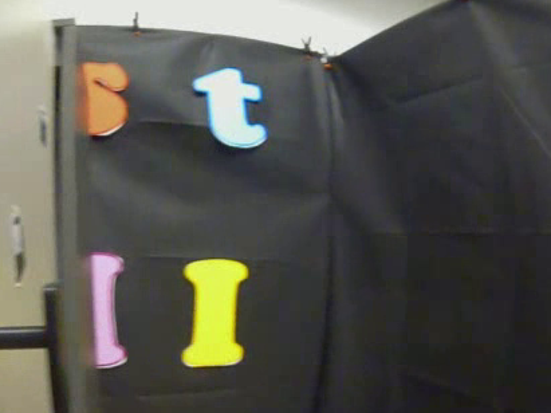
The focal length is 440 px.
<question>how much further is the surface at <330, 74> than the surface at <307, 351> from the cam
In cm, please. Use a full sentence.</question>
<answer>The depth offset of the surface at <330, 74> relative to the surface at <307, 351> is 17.4 cm.</answer>
<question>How long would a straight line from the surface at <307, 351> to the surface at <154, 4> be? In cm, please. Use a full sentence.</question>
<answer>A string stretched from the surface at <307, 351> to the surface at <154, 4> would measure 124.0 cm.</answer>
<question>In this picture, how far from the camera is the surface at <337, 209>? In cm, please. Use a full sentence.</question>
<answer>From the viewpoint of this photo, the surface at <337, 209> is 120.8 cm away.</answer>
<question>How far does the surface at <313, 264> sit from the surface at <240, 410>? In cm, please. Use a full sentence.</question>
<answer>The 3D distance between the surface at <240, 410> and the surface at <313, 264> comes to 48.1 cm.</answer>
<question>what depth is the surface at <313, 264> at
In cm, please. Use a full sentence.</question>
<answer>From the lens, the surface at <313, 264> is about 115.4 cm away.</answer>
<question>What's the range from the camera to the surface at <239, 81>? In cm, please. Use a full sentence.</question>
<answer>The surface at <239, 81> sits 115.4 cm from the camera.</answer>
